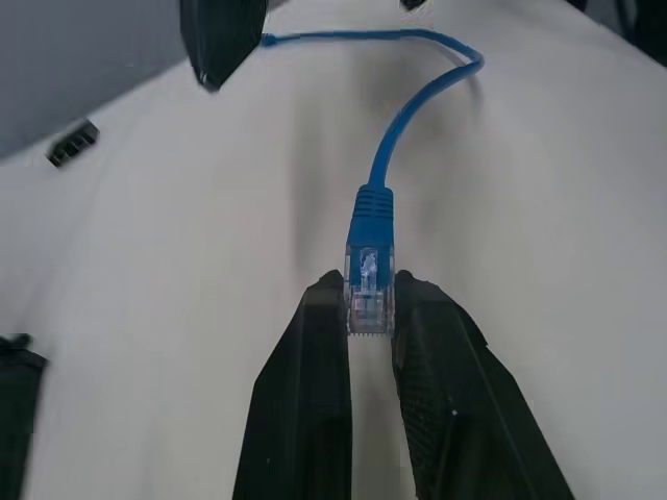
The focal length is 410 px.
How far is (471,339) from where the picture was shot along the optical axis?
0.070 m

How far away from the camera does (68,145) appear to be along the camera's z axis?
43.8cm

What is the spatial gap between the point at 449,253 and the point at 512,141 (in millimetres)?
63

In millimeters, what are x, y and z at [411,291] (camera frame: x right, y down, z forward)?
(16, 8, 83)

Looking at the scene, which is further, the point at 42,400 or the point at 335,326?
the point at 42,400

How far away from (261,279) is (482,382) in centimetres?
13.9

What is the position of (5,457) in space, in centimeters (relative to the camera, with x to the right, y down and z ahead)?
(-14.1, 8.9, 17.5)

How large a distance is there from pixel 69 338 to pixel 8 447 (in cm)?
6.4

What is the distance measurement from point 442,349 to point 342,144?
0.592 ft

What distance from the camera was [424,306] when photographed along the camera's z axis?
7.6 cm

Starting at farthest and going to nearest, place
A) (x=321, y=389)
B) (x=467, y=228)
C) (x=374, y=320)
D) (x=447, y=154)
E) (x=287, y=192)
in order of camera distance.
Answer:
(x=287, y=192) → (x=447, y=154) → (x=467, y=228) → (x=374, y=320) → (x=321, y=389)

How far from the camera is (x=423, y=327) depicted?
0.071 meters

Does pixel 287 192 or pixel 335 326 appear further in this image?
pixel 287 192

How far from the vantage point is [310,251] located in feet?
0.616

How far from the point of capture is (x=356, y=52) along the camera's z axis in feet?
0.937

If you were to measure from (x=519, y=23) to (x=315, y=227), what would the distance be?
0.165 meters

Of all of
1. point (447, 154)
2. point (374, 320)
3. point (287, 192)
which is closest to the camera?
point (374, 320)

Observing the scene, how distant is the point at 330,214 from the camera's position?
19.8cm

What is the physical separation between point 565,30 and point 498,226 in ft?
0.436

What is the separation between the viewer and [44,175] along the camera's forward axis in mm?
429

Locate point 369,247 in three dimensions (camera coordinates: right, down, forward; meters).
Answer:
(0.008, -0.001, 0.092)

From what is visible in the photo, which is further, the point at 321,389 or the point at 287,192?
the point at 287,192

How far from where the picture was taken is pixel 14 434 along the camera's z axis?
0.184m
